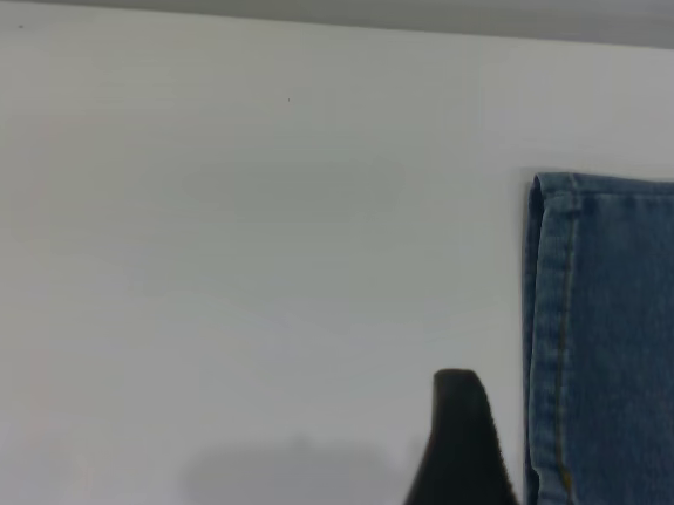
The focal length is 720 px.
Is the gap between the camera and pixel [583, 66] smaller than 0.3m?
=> nope
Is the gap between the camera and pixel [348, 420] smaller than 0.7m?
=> yep
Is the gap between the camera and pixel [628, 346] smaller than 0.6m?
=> yep
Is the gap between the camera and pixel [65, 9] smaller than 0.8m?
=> yep
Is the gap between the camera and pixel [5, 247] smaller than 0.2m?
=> nope
